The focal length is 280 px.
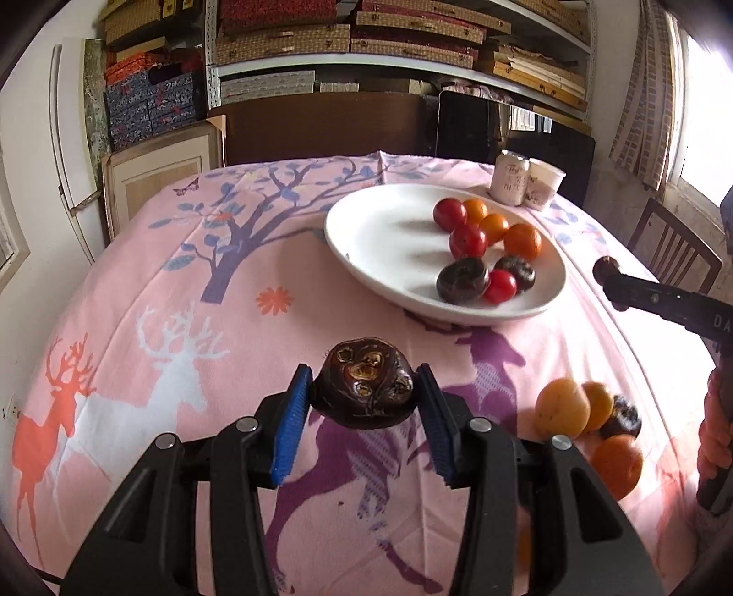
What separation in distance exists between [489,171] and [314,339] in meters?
0.595

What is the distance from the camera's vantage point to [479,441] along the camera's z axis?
0.069m

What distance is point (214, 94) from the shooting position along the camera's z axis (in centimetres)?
79.6

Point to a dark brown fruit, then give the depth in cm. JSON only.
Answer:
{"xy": [366, 383], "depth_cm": 10.5}

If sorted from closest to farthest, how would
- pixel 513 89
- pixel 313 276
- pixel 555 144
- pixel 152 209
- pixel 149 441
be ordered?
1. pixel 149 441
2. pixel 313 276
3. pixel 152 209
4. pixel 513 89
5. pixel 555 144

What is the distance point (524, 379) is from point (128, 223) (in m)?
0.573

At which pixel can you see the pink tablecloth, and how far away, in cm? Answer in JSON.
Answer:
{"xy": [183, 321], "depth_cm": 20.7}

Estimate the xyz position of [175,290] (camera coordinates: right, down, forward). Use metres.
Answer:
(-0.184, -0.012, 0.233)

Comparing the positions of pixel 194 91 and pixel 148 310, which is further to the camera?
pixel 194 91

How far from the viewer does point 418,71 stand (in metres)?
0.930

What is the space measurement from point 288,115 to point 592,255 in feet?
3.609

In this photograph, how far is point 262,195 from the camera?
0.390m

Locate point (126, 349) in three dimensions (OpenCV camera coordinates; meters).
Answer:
(-0.200, 0.040, 0.174)

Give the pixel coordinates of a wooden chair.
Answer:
(674, 252)

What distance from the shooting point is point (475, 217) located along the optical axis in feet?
1.033

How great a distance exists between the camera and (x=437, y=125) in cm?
93.6

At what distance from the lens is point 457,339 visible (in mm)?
208

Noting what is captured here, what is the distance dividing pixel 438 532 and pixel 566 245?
0.403m

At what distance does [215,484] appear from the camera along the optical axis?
51 mm

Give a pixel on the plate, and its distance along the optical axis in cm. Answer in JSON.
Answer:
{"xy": [380, 229], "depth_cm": 31.1}

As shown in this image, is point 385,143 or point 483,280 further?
point 385,143
